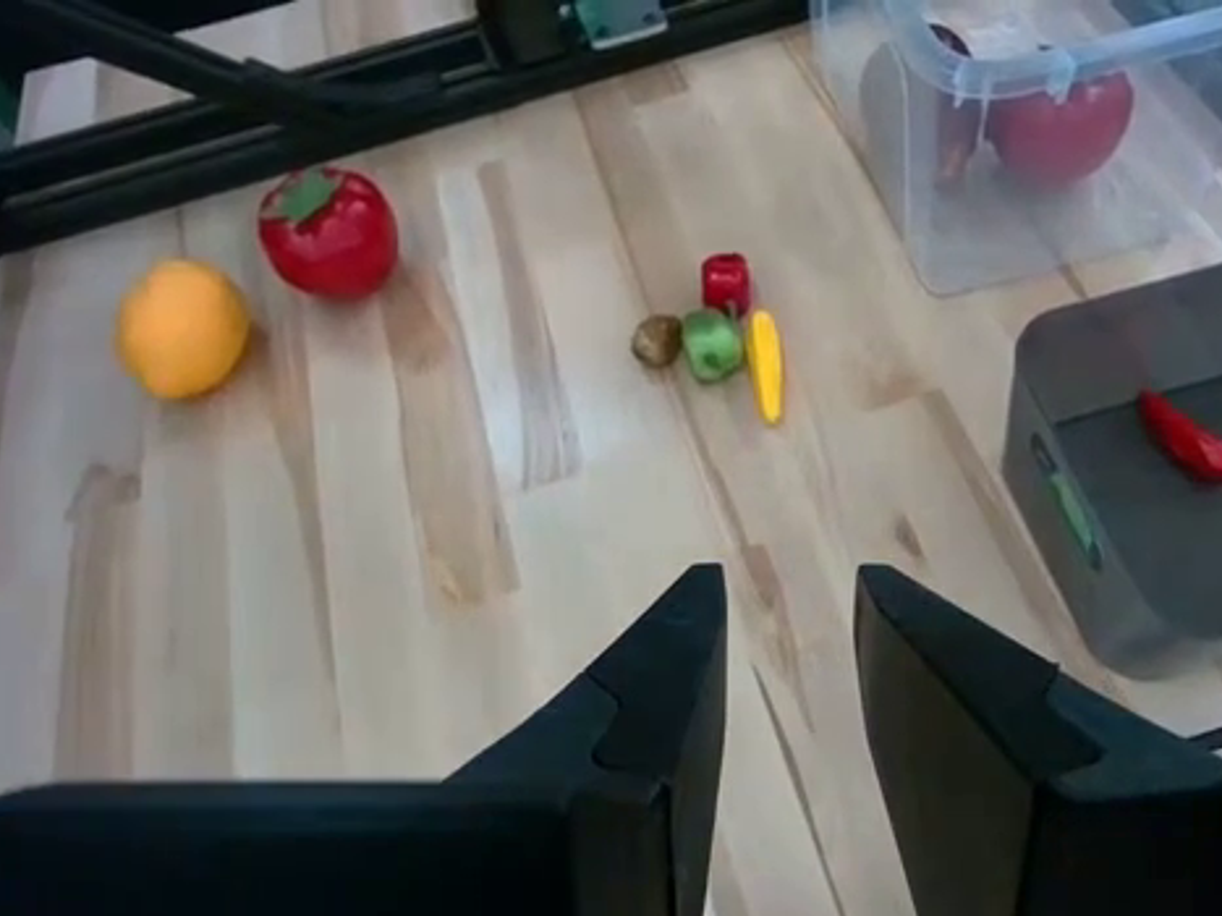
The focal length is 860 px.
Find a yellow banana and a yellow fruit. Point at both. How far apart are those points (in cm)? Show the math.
Yellow banana: at (765, 352), depth ≈ 41.8 cm
Yellow fruit: at (184, 323), depth ≈ 42.3 cm
Gap in the image plane ≈ 29.1 cm
Depth gap = 42.3 - 41.8 = 0.5 cm
Total distance = √(gap in the image plane² + depth gap²) = √(29.1² + 0.5²) = 29.1 cm
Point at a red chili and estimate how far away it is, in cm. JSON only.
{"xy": [1207, 456], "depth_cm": 36.8}
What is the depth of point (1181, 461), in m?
0.376
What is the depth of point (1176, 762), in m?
0.060
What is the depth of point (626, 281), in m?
0.469
